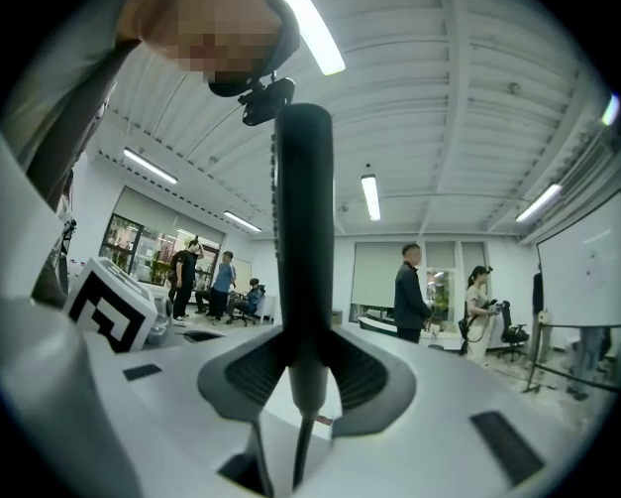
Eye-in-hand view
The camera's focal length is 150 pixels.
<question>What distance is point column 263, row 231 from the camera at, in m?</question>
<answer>4.969</answer>
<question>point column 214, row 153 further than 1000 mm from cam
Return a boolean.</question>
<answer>true</answer>
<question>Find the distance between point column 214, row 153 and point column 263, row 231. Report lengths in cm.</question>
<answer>322.8</answer>
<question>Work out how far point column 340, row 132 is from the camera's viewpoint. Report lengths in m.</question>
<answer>1.471</answer>
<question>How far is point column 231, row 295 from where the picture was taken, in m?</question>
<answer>3.242</answer>
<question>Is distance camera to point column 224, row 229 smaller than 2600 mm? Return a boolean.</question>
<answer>false</answer>
